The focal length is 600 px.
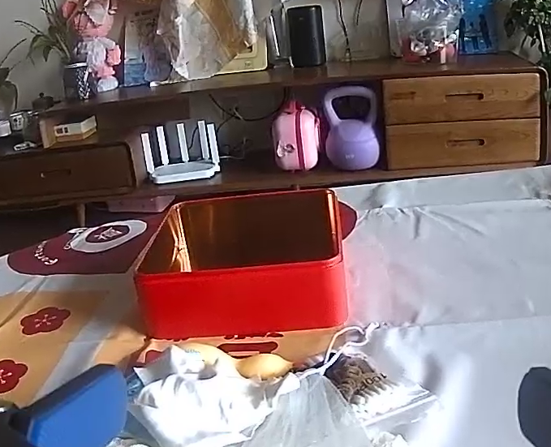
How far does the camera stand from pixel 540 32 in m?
1.758

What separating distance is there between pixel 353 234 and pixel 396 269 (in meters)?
0.103

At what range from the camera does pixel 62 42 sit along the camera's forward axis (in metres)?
2.064

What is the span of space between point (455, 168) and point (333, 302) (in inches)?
56.94

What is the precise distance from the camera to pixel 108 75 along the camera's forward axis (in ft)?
6.936

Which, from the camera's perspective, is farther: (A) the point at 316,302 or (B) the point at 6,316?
(B) the point at 6,316

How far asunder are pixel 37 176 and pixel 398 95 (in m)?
1.254

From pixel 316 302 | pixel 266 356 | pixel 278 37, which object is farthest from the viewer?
pixel 278 37

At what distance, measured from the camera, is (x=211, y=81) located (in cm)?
197.9

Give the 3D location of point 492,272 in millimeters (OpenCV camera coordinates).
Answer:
(204, 47, 547)

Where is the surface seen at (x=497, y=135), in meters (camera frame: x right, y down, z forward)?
(0.679, -0.275, 1.767)

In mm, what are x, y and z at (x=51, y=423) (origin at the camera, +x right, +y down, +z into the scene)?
(-41, 36, 101)

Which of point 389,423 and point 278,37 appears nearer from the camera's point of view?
point 389,423

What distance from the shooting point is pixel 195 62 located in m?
2.036

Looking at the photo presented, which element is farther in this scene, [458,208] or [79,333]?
[458,208]

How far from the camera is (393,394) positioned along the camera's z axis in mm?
377

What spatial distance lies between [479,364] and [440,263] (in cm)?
17.6

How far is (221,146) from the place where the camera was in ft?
7.220

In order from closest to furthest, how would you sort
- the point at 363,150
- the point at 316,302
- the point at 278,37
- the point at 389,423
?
the point at 389,423
the point at 316,302
the point at 363,150
the point at 278,37

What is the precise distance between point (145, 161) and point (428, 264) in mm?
1596

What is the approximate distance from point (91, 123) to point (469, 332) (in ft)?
5.916

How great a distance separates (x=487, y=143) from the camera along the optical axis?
1783 millimetres

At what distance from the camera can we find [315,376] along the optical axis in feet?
1.270
